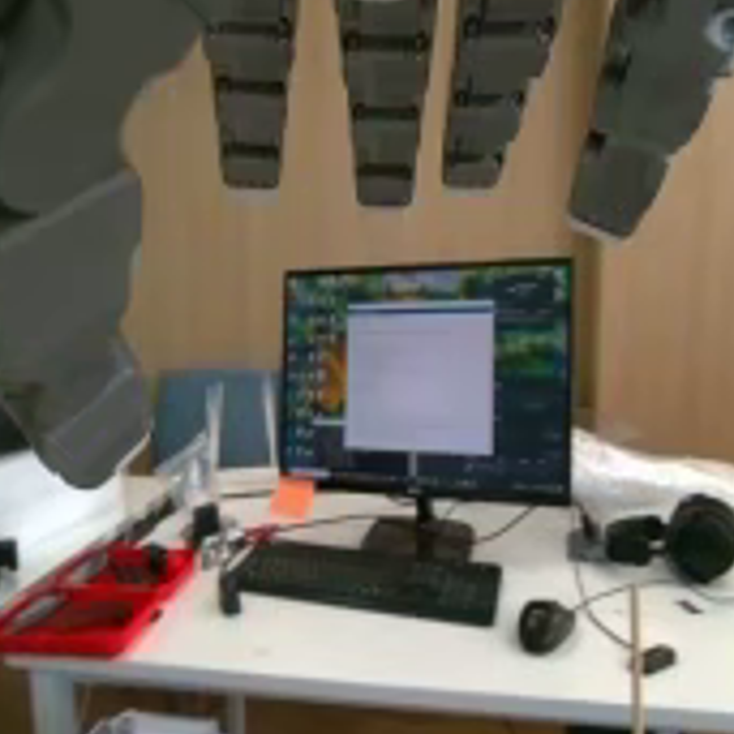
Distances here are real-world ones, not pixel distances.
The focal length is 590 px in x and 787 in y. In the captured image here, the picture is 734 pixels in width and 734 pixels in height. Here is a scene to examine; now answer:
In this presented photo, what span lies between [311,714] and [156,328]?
5.519 feet

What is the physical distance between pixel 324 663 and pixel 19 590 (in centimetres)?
58.3

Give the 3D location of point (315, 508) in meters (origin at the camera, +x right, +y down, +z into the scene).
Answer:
(-0.113, 0.233, 1.275)

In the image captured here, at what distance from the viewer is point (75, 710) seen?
0.807m

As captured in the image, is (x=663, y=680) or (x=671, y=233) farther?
(x=671, y=233)

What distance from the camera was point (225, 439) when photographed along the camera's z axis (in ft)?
8.546

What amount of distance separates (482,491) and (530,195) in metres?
1.860

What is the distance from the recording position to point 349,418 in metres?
1.117

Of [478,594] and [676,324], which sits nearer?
[478,594]

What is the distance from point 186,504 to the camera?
1.194 m

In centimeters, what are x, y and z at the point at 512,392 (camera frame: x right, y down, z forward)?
(25.4, 3.4, 103.1)

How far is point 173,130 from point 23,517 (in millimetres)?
2135

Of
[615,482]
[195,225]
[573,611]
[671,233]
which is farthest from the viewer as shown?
[195,225]

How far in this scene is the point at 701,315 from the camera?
240.2 centimetres

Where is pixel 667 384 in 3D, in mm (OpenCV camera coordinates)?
(1233, 54, 2431)

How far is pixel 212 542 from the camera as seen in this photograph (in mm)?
1105

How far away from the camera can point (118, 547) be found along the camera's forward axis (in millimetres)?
1033

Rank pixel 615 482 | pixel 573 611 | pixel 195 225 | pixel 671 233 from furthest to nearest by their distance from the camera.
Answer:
pixel 195 225, pixel 671 233, pixel 615 482, pixel 573 611

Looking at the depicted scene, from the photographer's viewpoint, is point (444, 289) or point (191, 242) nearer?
point (444, 289)

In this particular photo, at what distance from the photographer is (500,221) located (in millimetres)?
2690

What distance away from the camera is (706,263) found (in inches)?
94.12

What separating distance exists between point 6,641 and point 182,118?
2.482 meters

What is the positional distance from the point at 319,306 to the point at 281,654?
20.97 inches
